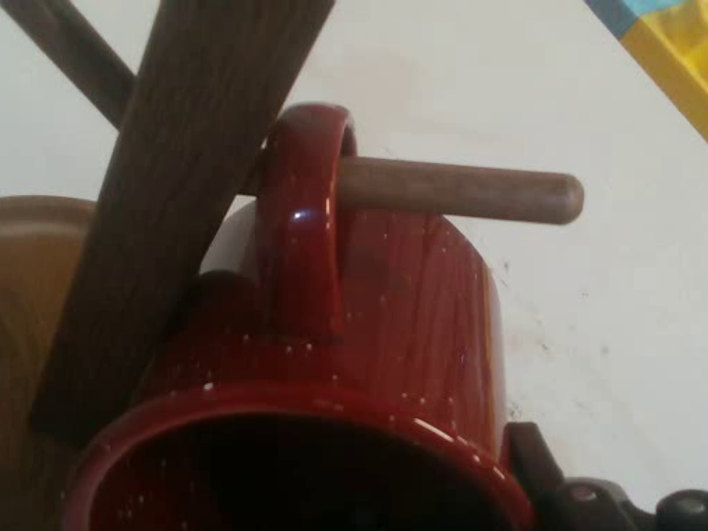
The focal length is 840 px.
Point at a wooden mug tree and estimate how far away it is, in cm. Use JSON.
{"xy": [177, 195], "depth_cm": 15.8}
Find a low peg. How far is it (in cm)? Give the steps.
Location: (457, 190)
Edges: (337, 180), (583, 200)
Apparent span = √((583 - 337)² + (200 - 180)²) = 247 px
Actual span ≈ 4.6 cm
Depth = focal length · actual span / apparent span = 840 · 4.6 / 247 = 15.6 cm
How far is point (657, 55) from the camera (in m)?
0.856
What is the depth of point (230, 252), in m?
0.181
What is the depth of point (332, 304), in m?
0.151
